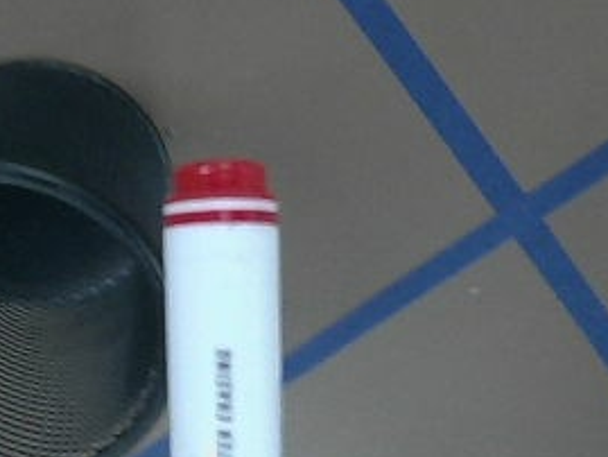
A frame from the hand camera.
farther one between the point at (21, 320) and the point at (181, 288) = point at (21, 320)
